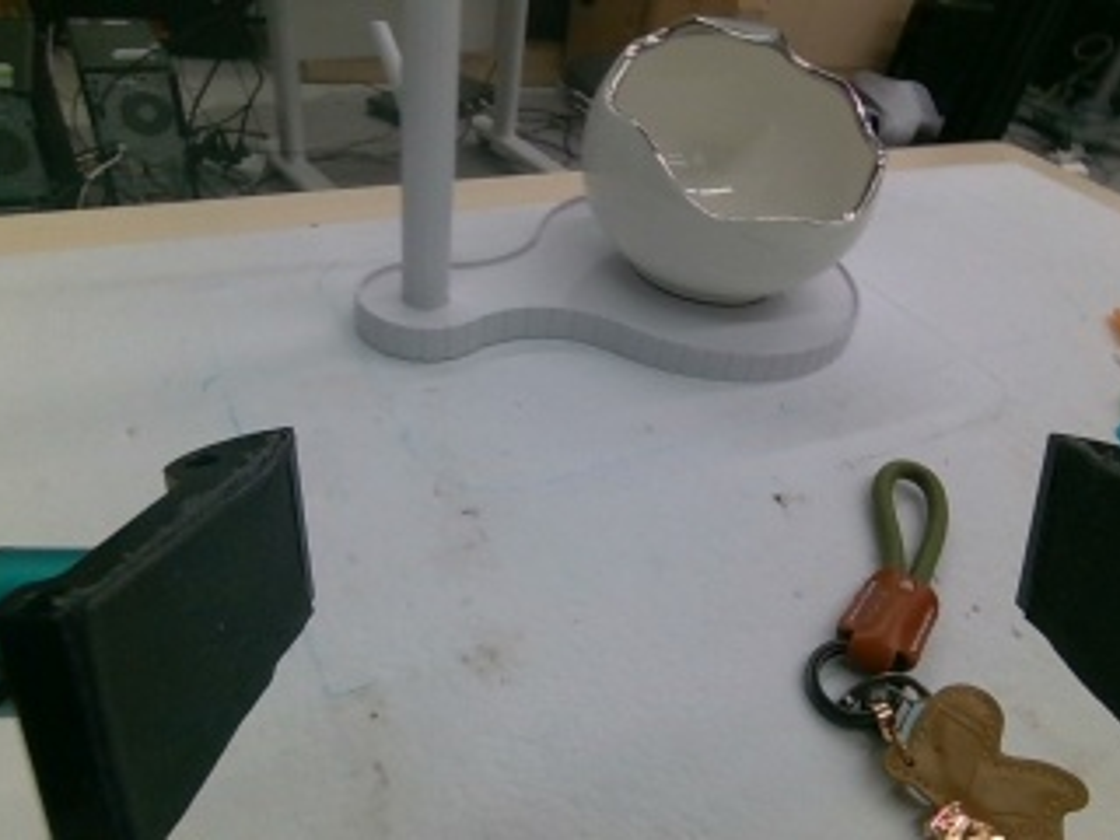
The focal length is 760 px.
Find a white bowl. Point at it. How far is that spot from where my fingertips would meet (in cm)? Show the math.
Where the fingertips would meet: pixel (653, 470), depth ≈ 11.4 cm
White bowl: pixel (733, 159), depth ≈ 39.5 cm
Ahead = object depth - fingertip depth = 39.5 - 11.4 = 28.1 cm
Right of the fingertips ≈ 6.6 cm
Down from the fingertips ≈ -14.3 cm
Straight-line distance = √(ahead² + right² + down²) = √(28.1² + 6.6² + (-14.3)²) = 32.2 cm
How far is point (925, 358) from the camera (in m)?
0.38
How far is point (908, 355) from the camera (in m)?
0.38
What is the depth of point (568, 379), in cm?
32.2
